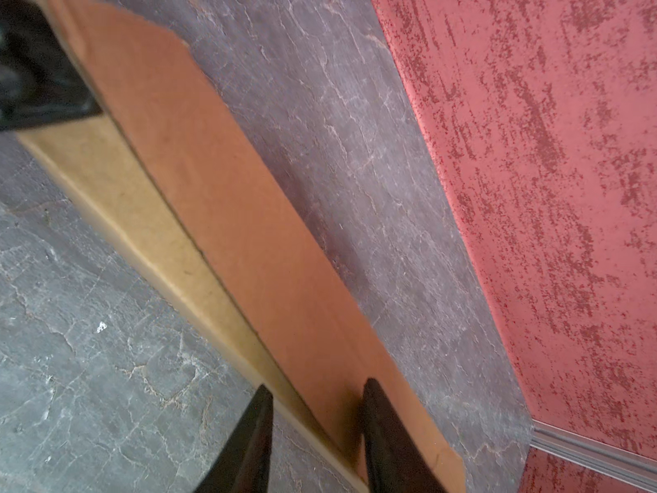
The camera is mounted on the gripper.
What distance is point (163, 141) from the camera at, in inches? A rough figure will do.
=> 2
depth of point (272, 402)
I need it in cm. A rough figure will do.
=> 9
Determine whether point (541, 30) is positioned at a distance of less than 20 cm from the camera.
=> No.
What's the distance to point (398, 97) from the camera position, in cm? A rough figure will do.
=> 38
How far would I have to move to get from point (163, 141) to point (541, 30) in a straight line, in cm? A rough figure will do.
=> 41
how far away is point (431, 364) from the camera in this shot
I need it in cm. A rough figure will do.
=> 37
